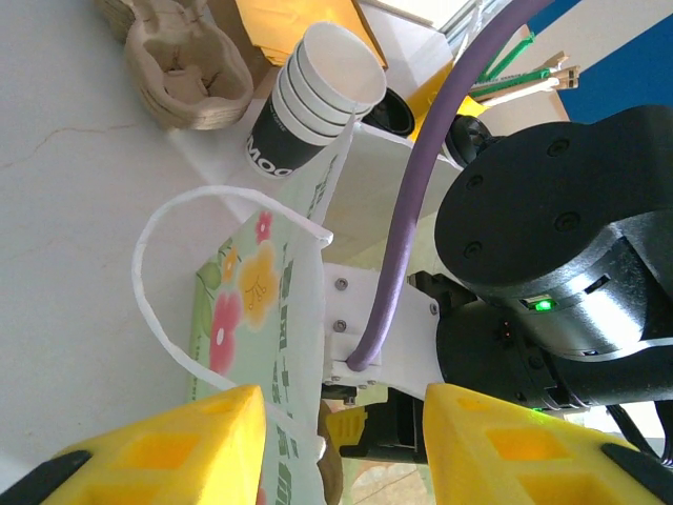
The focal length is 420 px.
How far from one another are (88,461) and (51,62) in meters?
0.439

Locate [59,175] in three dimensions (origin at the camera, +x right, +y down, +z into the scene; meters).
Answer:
(-0.237, -0.065, 0.349)

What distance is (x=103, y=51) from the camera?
16.13 inches

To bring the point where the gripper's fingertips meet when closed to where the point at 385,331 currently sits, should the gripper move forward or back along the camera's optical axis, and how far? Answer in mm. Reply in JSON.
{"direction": "forward", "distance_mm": 52}

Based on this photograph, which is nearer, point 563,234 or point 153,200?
point 563,234

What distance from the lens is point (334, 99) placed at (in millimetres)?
347

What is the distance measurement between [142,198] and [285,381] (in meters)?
0.286

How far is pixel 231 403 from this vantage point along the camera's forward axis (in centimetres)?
8.1

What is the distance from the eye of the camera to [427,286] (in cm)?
22.9

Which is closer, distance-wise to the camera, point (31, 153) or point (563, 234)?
point (563, 234)

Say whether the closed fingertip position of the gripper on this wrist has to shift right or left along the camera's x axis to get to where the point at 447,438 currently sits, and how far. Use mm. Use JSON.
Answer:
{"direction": "right", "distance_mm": 19}

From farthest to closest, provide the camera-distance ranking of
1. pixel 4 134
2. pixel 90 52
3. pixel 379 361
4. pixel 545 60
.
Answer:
pixel 545 60 → pixel 90 52 → pixel 4 134 → pixel 379 361

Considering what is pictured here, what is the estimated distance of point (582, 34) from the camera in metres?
0.701

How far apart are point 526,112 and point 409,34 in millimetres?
268

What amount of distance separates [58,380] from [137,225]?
0.140 meters

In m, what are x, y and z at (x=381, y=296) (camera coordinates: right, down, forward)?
(0.015, 0.015, 0.137)

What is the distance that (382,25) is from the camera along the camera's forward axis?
0.728 m

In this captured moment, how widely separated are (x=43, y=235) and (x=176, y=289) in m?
0.111

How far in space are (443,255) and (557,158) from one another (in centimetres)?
4.4

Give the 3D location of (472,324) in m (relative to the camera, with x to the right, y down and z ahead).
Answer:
(0.064, 0.034, 0.194)

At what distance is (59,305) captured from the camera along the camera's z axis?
0.318 meters

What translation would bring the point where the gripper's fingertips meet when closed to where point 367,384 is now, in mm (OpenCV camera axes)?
(11, 20, 77)

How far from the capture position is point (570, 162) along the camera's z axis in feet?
0.381

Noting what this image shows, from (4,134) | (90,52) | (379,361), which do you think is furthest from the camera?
(90,52)

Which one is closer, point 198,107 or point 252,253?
point 252,253

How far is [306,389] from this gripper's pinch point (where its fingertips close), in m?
0.064

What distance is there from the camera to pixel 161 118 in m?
0.377
